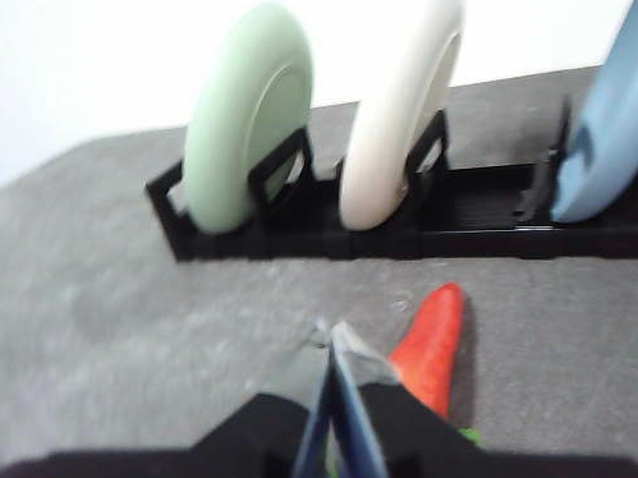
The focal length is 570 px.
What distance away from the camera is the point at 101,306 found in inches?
19.74

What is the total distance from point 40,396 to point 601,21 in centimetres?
68.8

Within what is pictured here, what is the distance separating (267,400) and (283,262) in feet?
1.275

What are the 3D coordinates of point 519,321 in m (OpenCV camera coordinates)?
(0.119, 0.049, 0.342)

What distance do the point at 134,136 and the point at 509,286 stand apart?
0.813 m

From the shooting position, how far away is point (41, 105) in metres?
1.062

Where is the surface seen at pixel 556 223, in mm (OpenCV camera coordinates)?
(158, -11, 381)

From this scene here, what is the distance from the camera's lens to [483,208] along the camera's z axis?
0.457 metres

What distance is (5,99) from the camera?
3.532 feet

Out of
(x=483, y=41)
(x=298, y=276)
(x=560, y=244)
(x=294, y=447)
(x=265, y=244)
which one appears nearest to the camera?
(x=294, y=447)

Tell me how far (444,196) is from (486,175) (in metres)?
0.039

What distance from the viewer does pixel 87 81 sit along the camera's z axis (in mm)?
1003

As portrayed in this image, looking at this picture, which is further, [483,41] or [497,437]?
[483,41]

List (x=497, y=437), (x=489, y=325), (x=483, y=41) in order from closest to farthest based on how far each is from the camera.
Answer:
1. (x=497, y=437)
2. (x=489, y=325)
3. (x=483, y=41)

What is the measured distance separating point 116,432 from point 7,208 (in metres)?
0.602

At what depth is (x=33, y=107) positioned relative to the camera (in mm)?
1071

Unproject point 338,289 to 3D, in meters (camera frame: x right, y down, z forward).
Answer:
(0.014, 0.037, 0.425)

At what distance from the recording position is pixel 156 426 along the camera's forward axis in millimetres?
350

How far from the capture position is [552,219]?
37.9cm

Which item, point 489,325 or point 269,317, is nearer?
point 489,325

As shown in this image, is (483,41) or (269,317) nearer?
(269,317)

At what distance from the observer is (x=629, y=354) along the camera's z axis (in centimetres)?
29.7

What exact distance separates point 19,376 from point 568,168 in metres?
0.439
